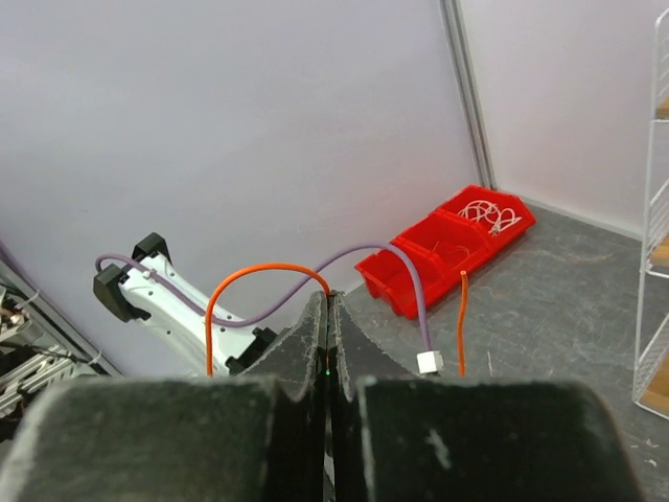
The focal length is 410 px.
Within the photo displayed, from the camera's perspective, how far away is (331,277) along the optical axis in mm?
1014

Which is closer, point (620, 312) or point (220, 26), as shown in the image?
point (620, 312)

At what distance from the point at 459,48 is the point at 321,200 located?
459 mm

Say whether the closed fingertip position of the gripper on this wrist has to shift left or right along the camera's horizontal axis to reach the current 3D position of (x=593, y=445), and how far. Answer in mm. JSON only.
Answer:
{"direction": "right", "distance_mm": 22}

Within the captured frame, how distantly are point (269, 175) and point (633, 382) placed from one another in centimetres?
70.5

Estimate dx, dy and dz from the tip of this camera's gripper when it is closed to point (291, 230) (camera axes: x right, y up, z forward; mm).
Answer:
(-91, 66, 774)

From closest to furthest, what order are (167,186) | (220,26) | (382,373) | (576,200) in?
(382,373), (220,26), (167,186), (576,200)

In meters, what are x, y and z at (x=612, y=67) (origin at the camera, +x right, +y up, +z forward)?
(0.460, 0.303, 0.666)

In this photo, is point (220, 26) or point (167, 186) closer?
point (220, 26)

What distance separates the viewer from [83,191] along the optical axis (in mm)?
726

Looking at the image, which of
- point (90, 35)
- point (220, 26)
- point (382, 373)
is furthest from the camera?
point (220, 26)

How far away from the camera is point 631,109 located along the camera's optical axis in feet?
2.205

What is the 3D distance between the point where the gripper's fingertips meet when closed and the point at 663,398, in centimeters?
59.7

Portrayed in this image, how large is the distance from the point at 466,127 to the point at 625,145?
1.238 feet

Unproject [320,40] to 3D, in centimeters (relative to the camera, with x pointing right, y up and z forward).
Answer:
(-2.4, 41.6, 80.0)

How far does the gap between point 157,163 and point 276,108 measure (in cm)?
25.3

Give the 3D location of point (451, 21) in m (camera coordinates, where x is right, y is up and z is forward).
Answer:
(0.257, 0.500, 0.879)

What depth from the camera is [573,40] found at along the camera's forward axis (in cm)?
69.7

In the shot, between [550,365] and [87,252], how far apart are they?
32.75 inches

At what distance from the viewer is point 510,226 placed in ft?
2.809

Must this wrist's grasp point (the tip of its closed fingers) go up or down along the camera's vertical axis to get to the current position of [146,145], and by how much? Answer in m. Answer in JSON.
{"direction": "up", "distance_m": 0.211}

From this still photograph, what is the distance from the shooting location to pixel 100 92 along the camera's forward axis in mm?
683

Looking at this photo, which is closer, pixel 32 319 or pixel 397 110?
pixel 32 319

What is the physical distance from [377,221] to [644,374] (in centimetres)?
60.7

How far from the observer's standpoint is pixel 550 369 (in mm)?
626

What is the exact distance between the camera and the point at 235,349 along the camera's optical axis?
1.510 ft

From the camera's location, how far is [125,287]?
48.6 cm
